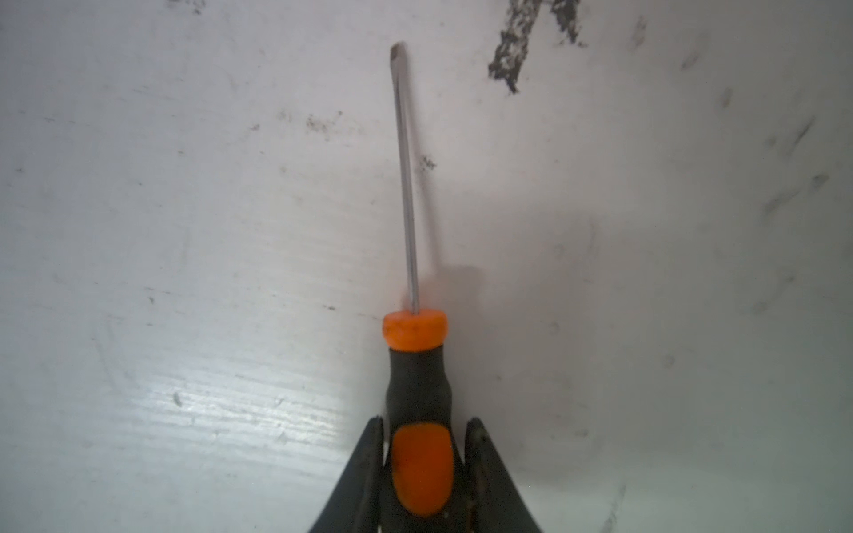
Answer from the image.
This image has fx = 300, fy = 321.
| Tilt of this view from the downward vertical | 6 degrees |
